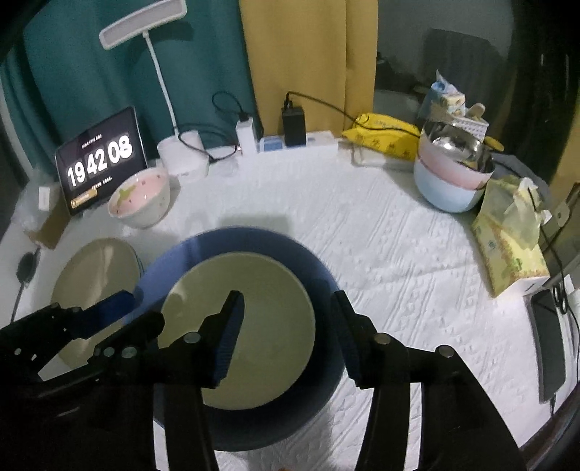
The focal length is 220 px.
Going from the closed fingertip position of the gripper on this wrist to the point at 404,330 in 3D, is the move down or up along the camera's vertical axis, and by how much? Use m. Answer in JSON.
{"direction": "down", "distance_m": 0.057}

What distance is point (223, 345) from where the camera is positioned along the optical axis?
78mm

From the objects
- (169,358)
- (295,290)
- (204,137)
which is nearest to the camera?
(169,358)

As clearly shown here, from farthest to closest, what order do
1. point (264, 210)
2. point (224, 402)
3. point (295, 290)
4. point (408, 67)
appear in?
point (408, 67) > point (264, 210) > point (295, 290) > point (224, 402)

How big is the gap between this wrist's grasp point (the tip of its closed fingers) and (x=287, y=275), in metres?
0.029

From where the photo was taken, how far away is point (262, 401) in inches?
4.19

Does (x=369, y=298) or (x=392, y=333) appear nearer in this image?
(x=392, y=333)

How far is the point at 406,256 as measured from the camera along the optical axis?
240mm

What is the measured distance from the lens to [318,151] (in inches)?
14.86

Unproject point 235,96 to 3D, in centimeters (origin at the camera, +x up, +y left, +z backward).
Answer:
(28.0, 10.4, -37.6)

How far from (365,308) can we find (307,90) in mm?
363

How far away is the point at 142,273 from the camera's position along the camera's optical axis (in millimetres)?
220

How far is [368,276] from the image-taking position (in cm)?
23.1

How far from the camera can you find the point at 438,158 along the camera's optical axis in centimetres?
21.2

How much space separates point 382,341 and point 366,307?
0.146 metres

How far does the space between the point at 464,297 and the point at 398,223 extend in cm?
13.3

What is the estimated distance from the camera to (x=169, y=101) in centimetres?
31.3

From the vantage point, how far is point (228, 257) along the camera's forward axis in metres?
0.173

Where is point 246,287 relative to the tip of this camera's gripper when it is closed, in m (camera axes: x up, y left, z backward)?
(-0.004, 0.033, -0.040)

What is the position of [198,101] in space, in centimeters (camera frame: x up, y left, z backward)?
(26.4, 17.4, -35.5)

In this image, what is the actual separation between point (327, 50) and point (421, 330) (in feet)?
1.370

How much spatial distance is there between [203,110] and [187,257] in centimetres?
34.2

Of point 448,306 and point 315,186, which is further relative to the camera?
point 315,186

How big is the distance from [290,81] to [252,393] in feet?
1.397

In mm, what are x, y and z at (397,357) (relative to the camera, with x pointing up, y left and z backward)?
(-42, -38, -63)

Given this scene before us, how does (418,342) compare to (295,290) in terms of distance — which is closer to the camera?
(295,290)

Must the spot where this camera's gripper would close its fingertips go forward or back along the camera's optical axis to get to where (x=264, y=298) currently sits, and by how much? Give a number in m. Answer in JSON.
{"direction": "forward", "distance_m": 0.033}
